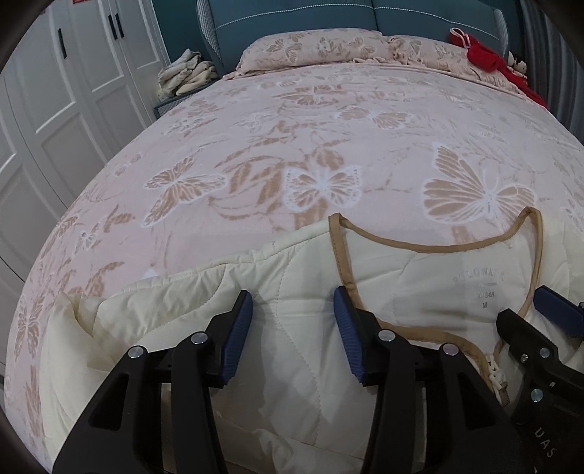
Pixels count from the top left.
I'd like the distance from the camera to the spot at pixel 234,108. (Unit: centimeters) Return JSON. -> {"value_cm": 38}
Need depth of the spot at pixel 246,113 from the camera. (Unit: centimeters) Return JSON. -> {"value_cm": 34}
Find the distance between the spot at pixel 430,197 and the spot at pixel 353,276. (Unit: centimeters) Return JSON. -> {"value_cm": 9}
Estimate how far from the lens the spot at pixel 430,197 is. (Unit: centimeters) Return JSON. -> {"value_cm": 15}
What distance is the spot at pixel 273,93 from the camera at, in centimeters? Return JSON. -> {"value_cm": 41}
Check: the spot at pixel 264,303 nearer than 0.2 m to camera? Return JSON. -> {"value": true}
